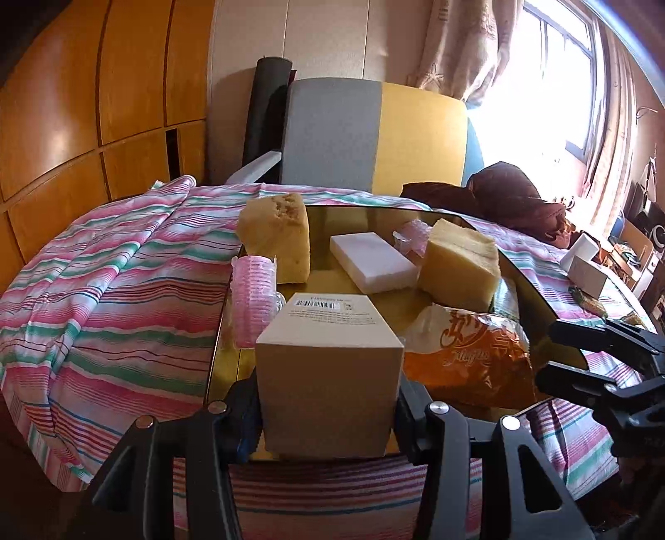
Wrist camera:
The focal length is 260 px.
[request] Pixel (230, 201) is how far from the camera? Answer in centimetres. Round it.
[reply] Roughly 43 cm from the viewpoint.
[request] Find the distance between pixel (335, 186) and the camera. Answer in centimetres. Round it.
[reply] Somewhere near 97 cm.
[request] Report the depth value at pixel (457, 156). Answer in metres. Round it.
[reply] 0.86 m, roughly.
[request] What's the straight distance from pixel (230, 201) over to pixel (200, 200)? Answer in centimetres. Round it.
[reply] 7 cm or so.
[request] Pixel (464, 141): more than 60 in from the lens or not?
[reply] nope
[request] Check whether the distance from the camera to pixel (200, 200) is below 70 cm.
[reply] yep
